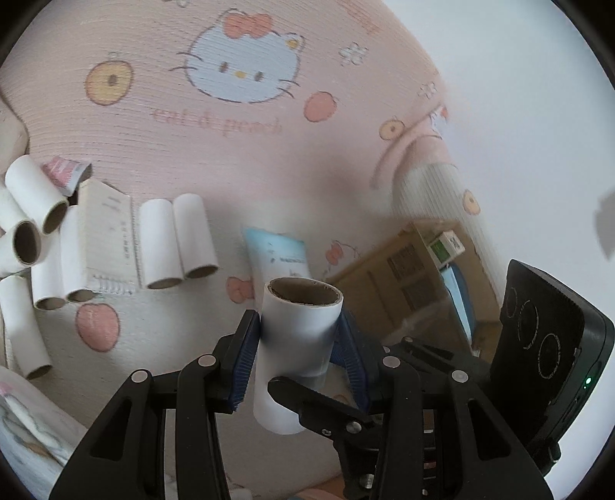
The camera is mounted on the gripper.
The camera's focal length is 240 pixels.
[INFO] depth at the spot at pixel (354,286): 264 millimeters.
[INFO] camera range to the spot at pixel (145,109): 205 millimeters.
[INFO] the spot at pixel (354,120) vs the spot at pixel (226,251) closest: The spot at pixel (226,251).
